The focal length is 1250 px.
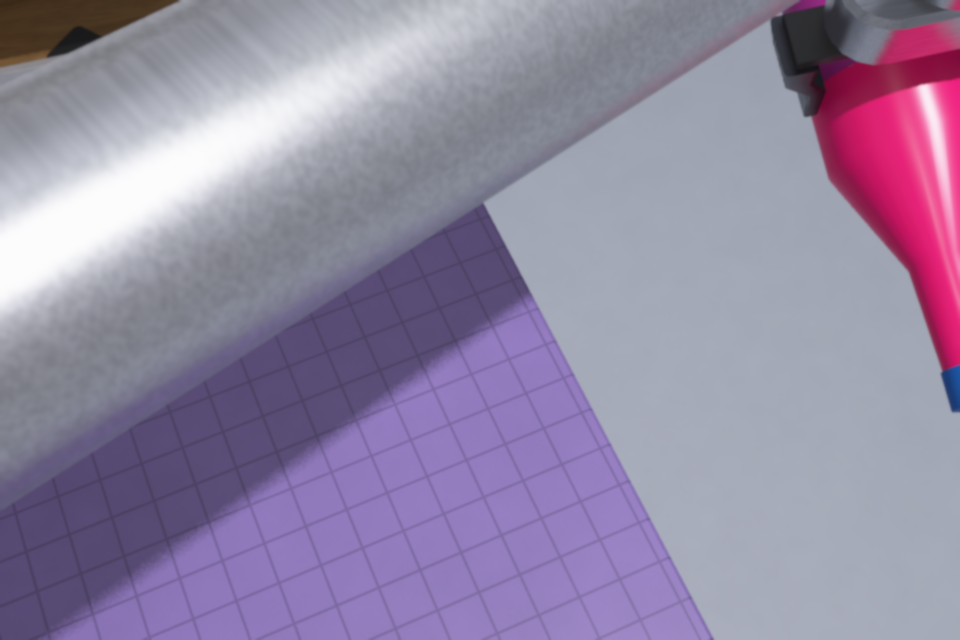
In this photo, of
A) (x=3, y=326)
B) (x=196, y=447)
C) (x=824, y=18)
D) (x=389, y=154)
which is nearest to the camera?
(x=3, y=326)

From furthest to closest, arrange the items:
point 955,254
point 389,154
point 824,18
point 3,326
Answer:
point 955,254, point 824,18, point 389,154, point 3,326

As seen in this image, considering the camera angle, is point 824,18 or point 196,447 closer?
point 824,18

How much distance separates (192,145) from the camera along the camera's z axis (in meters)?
0.174

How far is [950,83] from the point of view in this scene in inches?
20.65

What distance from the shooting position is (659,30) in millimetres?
221

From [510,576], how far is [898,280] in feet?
3.865

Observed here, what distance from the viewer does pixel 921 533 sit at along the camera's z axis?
4.719ft

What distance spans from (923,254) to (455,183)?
0.382 meters

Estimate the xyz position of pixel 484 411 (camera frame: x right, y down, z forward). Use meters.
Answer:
(0.002, 0.043, 0.593)

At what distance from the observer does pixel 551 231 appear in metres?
1.635

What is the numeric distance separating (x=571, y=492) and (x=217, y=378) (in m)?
0.179

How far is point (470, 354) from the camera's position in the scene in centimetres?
60.7

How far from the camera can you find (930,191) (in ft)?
1.722

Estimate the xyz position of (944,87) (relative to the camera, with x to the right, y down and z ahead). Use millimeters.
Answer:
(195, -98, 524)

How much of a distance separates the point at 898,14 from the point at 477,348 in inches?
9.83

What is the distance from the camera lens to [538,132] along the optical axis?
0.695 feet

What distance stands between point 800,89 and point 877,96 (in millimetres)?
36

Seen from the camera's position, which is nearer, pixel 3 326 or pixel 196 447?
pixel 3 326

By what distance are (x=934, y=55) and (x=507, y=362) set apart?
0.773ft

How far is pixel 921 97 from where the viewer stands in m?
0.523

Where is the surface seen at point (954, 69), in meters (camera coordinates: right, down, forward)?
(0.201, -0.106, 0.527)
